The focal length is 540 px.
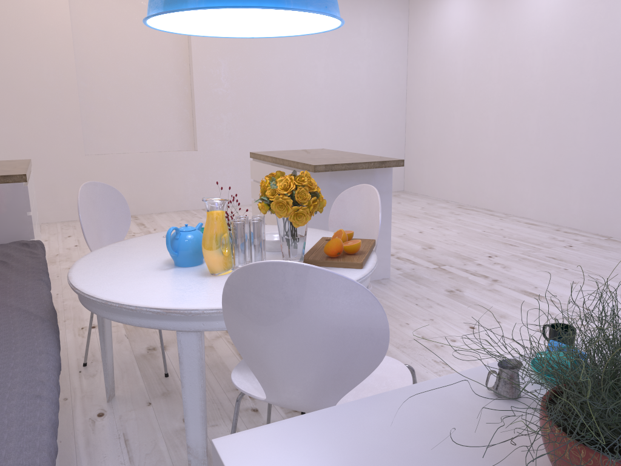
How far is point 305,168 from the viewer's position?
3349 mm

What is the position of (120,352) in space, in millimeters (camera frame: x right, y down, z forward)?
(-945, 597, 2682)

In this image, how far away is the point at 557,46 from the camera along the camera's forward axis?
5185mm

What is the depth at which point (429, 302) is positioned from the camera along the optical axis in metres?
3.32

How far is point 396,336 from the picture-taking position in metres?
2.83

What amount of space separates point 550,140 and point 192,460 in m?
4.90

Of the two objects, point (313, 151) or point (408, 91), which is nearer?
point (313, 151)

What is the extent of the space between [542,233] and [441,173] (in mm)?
2074

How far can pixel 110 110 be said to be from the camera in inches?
235

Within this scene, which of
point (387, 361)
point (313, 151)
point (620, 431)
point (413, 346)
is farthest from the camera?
point (313, 151)

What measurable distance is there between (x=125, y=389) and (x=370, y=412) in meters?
1.64

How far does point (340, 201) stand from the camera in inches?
99.9

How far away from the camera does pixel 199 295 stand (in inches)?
64.1

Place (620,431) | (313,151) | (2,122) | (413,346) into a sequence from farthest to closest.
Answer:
(2,122) > (313,151) > (413,346) > (620,431)

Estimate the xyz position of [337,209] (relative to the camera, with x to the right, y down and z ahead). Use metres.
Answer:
(0.13, -0.11, 2.55)

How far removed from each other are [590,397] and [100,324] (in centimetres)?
186

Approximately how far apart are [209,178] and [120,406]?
4505 mm

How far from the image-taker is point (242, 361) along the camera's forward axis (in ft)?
5.21

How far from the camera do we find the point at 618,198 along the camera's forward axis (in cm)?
478

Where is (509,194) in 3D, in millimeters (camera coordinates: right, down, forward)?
(2197, -425, 5932)

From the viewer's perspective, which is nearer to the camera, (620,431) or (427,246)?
(620,431)

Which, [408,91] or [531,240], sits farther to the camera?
[408,91]

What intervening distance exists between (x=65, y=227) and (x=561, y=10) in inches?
211
